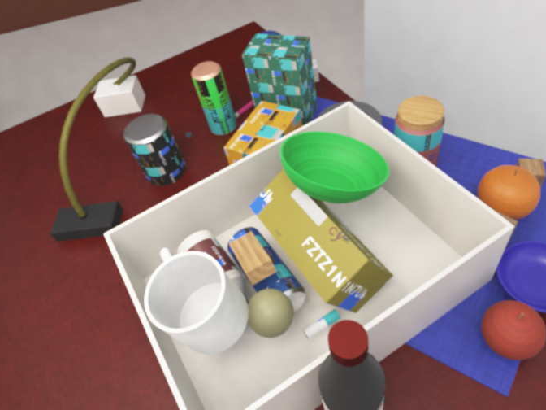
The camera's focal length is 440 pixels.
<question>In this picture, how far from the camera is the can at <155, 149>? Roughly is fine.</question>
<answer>I'd say 0.72 m.</answer>
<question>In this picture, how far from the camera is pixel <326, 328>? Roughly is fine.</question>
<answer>I'd say 0.57 m.</answer>
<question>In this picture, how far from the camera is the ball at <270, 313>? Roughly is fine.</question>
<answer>I'd say 0.49 m.</answer>
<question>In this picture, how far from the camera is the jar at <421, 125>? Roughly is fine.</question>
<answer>I'd say 0.62 m.</answer>
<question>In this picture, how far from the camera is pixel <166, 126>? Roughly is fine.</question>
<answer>I'd say 0.73 m.</answer>
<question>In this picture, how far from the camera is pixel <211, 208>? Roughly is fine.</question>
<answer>I'd say 0.65 m.</answer>
